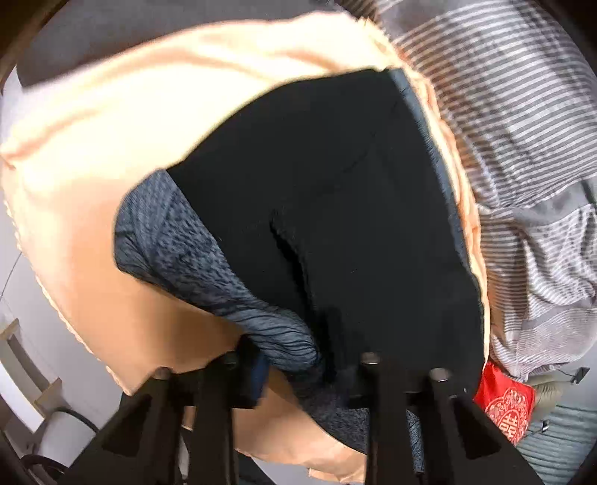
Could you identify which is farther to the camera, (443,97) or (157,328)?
(443,97)

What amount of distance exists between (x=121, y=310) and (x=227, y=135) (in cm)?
10.8

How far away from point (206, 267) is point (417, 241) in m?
0.179

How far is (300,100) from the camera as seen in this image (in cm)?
12.8

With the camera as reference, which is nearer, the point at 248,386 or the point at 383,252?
the point at 248,386

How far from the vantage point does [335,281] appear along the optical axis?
150 mm

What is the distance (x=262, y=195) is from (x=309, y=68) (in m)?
0.110

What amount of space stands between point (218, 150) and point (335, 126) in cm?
8.5

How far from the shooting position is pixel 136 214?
2.90 inches

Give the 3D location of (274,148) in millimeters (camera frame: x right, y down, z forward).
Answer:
(-13, -62, 125)

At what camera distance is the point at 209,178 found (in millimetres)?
111

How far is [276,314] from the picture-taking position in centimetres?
9.6

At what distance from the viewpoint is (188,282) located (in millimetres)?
78

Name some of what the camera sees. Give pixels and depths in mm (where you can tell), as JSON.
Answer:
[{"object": "red embroidered cushion", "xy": [508, 407]}, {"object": "grey leaf-patterned waistband", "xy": [179, 246], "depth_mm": 75}, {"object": "peach sheet", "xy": [112, 131]}]

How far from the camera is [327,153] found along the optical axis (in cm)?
14.5

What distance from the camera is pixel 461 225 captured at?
308 mm

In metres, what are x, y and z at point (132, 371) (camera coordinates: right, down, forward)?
(-0.091, 0.065, 0.090)

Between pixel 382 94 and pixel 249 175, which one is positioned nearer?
pixel 249 175
